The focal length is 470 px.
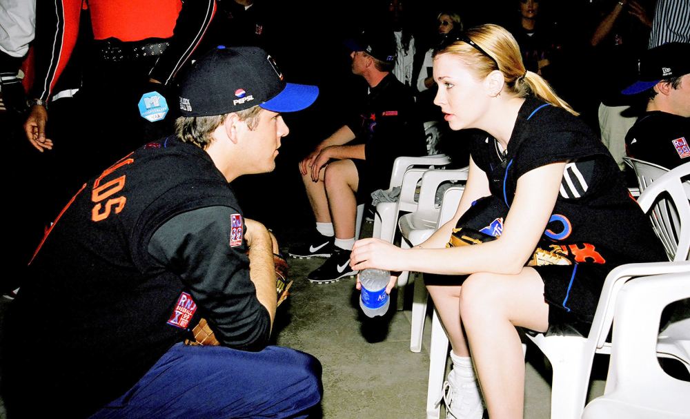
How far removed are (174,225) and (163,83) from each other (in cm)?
138

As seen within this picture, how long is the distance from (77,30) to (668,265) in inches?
106

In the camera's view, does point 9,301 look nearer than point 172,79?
No

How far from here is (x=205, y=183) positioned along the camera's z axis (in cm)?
120

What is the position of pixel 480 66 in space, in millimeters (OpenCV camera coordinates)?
(463, -488, 1611)

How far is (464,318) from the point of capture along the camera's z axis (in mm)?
1491

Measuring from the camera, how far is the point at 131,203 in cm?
115

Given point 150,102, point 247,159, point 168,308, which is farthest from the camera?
point 150,102

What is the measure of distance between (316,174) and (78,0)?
1950 millimetres

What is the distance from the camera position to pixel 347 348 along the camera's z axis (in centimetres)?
257

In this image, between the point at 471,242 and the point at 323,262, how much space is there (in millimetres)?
2265

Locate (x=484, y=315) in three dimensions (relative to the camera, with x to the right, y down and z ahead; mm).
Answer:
(422, 321, 1432)

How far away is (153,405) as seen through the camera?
1262 millimetres

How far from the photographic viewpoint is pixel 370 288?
168 cm

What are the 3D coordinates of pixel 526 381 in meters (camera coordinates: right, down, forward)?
(0.88, 0.83, 2.28)

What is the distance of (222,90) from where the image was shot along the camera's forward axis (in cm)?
143

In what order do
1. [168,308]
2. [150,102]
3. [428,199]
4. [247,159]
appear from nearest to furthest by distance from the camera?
[168,308], [247,159], [150,102], [428,199]

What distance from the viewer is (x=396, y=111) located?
11.7 ft

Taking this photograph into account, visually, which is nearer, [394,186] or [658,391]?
[658,391]

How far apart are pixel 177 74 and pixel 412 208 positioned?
155 cm

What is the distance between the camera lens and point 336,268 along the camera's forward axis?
343 centimetres

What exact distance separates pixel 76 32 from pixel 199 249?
187 cm

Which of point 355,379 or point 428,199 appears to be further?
point 428,199
